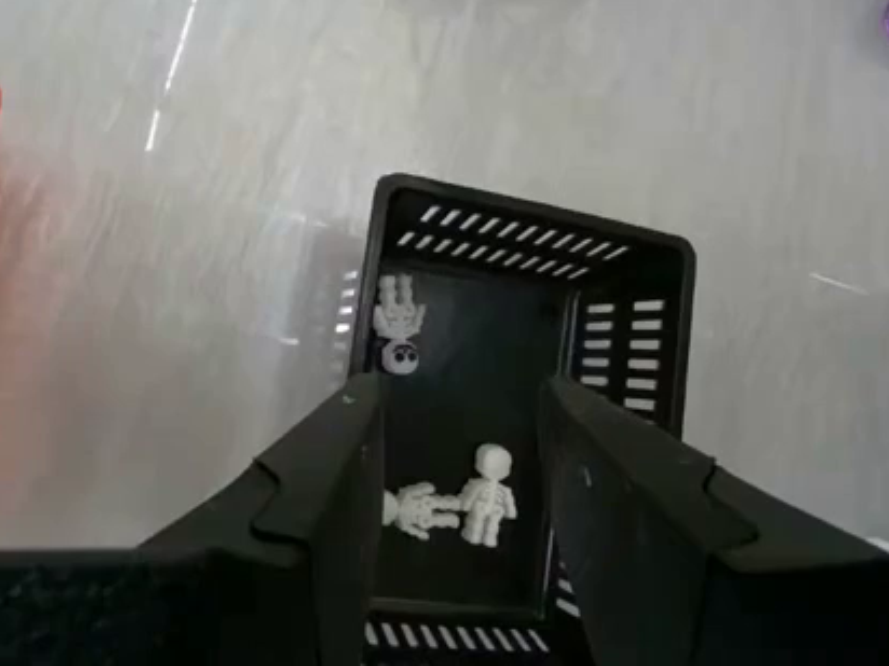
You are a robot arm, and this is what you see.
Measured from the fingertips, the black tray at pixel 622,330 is sixteen centimetres away.
